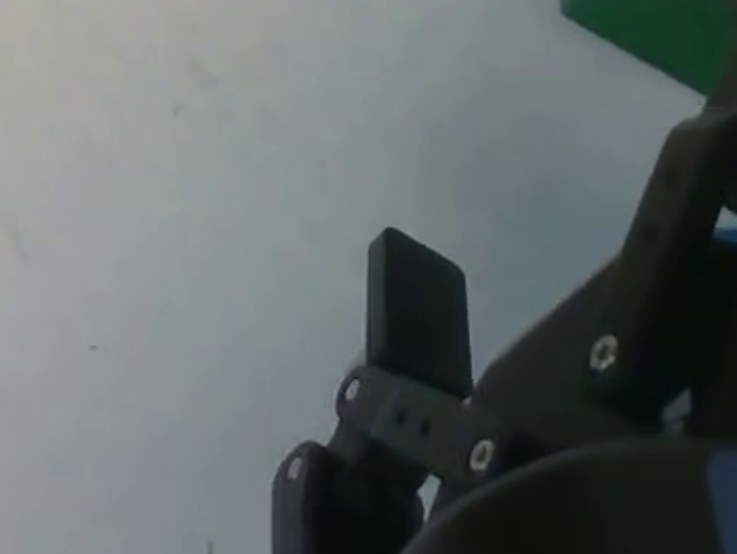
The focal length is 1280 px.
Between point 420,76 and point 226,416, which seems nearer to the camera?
point 420,76

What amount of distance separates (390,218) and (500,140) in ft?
0.152

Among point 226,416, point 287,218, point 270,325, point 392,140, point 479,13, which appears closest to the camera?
point 479,13

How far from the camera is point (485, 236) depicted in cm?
40.7

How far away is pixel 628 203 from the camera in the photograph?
0.393 meters

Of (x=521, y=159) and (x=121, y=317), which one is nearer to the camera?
(x=521, y=159)

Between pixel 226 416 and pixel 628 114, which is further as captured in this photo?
pixel 226 416

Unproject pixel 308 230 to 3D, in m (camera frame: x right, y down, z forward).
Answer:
(-0.019, -0.015, 0.412)

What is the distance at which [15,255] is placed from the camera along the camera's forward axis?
431 mm

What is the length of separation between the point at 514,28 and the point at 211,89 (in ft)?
0.298

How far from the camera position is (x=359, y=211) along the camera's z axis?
405 mm

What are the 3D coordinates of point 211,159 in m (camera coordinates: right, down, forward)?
(-0.048, -0.036, 0.395)

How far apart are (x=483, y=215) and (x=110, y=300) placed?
134mm

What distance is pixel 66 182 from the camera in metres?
0.407

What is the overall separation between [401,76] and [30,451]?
0.231m

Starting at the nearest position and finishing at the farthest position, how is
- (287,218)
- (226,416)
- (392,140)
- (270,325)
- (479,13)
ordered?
(479,13) → (392,140) → (287,218) → (270,325) → (226,416)

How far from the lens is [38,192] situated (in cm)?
41.0

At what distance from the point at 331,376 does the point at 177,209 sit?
0.089 meters

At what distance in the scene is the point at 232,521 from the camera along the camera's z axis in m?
0.522

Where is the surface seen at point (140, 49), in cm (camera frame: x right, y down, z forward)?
(-6.6, -6.6, 37.0)

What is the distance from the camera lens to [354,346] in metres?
0.448

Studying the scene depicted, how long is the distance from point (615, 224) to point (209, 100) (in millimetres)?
131

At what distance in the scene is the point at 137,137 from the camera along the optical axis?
392mm
